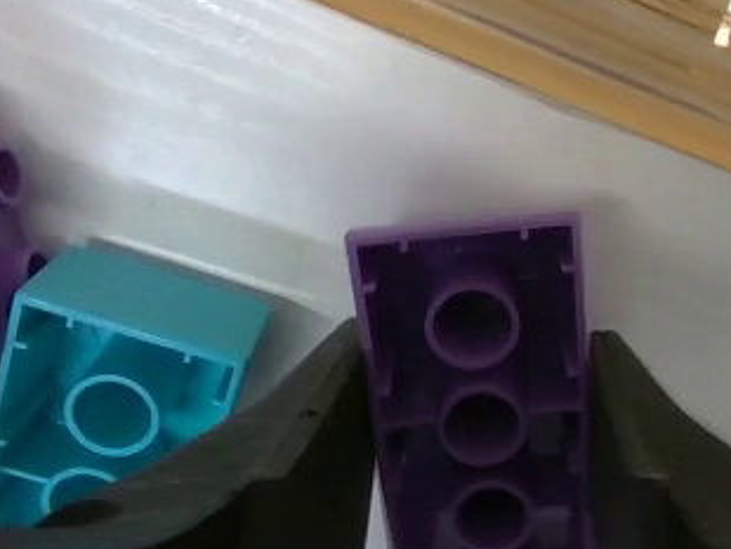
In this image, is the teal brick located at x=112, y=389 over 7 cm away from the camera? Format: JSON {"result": true}
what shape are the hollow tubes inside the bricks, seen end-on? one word round
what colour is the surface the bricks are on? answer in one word white
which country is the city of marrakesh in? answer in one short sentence marrakesh is in morocco.
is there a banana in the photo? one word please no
